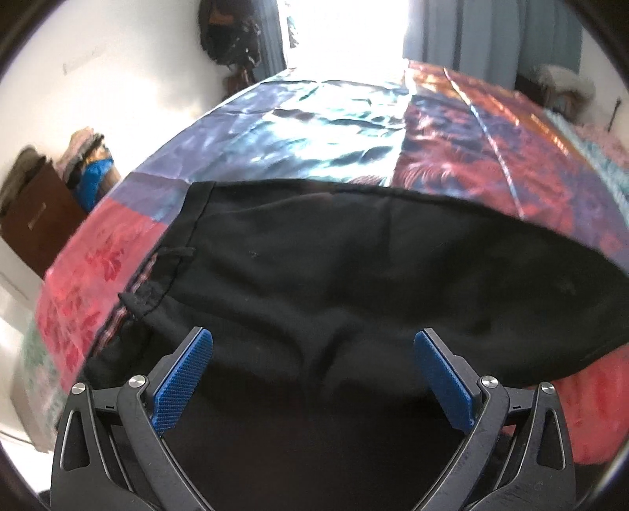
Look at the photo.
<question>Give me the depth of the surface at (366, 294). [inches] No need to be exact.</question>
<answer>7 inches.</answer>
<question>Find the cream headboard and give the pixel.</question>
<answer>Not in frame.</answer>
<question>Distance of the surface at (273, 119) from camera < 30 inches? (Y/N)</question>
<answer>Y.</answer>
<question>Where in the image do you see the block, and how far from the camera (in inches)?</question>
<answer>Block not found.</answer>
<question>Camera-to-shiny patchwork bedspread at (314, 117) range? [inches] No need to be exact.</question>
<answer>15 inches.</answer>
